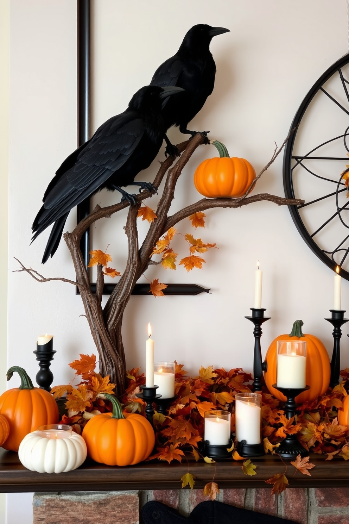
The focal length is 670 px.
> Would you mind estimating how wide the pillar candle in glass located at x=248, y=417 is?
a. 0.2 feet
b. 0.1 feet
a
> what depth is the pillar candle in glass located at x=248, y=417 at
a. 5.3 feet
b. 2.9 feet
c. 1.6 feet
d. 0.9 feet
a
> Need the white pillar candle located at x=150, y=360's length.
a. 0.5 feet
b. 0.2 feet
a
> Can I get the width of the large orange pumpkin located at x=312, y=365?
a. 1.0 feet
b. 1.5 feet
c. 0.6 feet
c
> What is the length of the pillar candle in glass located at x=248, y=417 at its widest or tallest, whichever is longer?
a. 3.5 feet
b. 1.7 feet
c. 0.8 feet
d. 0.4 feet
d
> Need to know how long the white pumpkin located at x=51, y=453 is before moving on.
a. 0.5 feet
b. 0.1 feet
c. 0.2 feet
a
